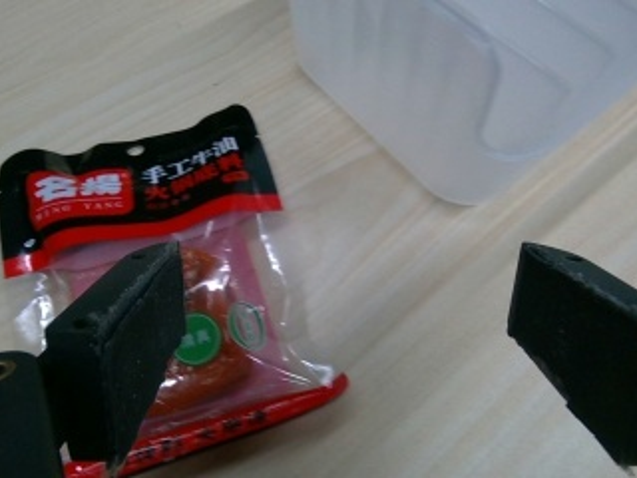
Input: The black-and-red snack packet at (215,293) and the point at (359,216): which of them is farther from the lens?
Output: point at (359,216)
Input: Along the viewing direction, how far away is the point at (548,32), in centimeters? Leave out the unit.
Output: 23.2
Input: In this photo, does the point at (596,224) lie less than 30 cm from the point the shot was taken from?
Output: Yes.
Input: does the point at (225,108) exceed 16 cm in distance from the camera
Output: Yes.
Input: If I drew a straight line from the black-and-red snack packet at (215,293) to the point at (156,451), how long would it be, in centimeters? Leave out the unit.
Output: 5.4
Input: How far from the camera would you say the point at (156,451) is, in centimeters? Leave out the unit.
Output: 13.7
